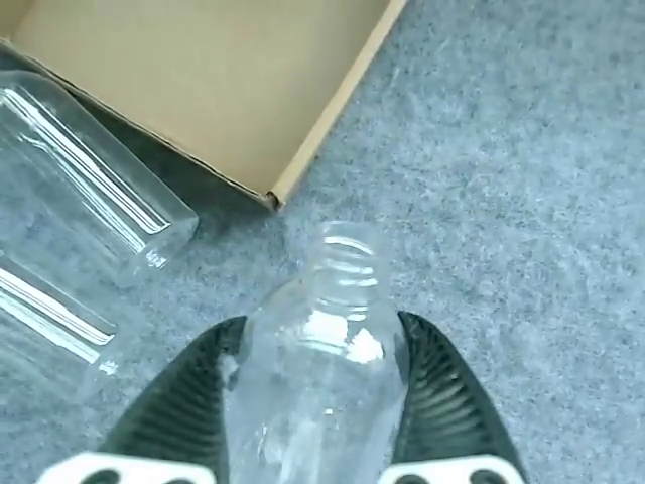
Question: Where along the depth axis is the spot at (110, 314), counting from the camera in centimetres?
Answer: 20.2 cm

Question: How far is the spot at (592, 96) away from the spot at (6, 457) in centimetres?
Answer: 32.2 cm

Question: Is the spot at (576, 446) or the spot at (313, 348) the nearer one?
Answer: the spot at (313, 348)

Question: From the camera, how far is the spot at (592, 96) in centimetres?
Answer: 23.2 cm

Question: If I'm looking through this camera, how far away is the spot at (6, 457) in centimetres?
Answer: 19.4 cm

